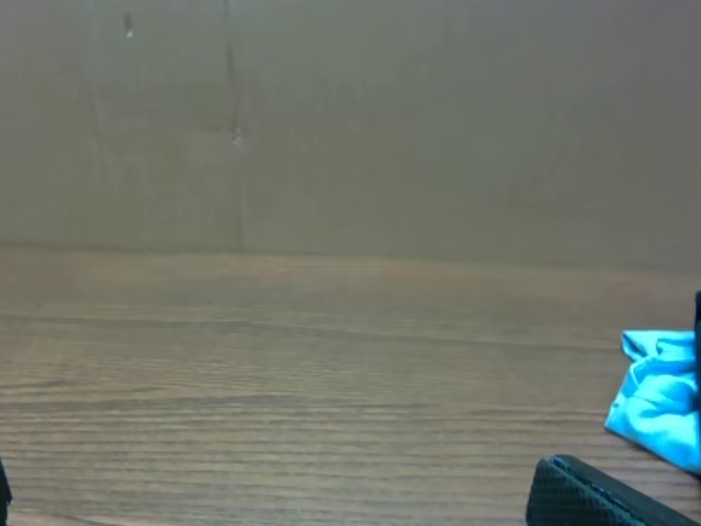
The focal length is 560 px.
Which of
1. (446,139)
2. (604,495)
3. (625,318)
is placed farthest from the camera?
(446,139)

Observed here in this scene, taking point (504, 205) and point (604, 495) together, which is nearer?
point (604, 495)

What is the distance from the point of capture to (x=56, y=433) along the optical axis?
354 millimetres

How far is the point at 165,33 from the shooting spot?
54.1 centimetres

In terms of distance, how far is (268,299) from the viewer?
544mm

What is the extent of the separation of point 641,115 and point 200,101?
426mm

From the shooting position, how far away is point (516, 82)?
0.564m

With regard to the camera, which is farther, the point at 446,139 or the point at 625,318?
the point at 446,139

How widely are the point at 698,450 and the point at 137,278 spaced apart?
1.596 feet

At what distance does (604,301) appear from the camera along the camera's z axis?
570 millimetres

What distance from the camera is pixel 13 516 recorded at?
0.291 metres

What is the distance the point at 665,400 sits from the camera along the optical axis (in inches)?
15.46

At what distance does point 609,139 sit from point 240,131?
0.364 metres

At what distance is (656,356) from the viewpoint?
44.4 cm

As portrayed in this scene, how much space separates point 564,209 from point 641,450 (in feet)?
0.961

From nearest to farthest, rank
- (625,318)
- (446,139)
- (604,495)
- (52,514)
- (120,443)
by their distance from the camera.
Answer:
(604,495) → (52,514) → (120,443) → (625,318) → (446,139)

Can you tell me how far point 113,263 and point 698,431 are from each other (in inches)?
21.24

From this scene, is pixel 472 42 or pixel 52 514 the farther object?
pixel 472 42

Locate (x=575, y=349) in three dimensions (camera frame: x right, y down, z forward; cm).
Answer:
(18.0, 7.1, 48.7)

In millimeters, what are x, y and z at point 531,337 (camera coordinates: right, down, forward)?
(150, 63, 501)

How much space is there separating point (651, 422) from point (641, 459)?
0.025 metres

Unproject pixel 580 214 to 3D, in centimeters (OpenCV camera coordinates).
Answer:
(23.2, -4.9, 61.9)

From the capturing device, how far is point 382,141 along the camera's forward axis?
58.8 cm
